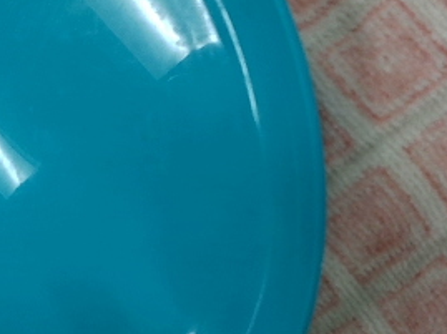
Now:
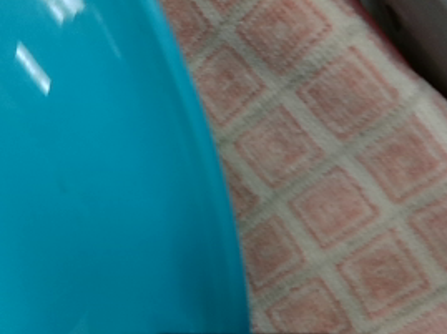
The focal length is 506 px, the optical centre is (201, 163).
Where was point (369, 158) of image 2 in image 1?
out of view
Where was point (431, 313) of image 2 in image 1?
out of view
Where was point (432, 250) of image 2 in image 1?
out of view
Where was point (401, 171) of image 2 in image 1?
out of view
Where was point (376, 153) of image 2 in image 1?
out of view
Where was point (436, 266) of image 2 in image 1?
out of view
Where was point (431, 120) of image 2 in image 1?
out of view
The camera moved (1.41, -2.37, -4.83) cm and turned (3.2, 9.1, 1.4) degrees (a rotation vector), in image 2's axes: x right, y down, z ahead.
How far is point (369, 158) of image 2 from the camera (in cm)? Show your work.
Same point in image 1: out of view, so can't triangulate
Depth by eye ~ 13.5 cm
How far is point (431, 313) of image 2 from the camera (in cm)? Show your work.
Same point in image 1: out of view, so can't triangulate
Depth by eye ~ 13.2 cm
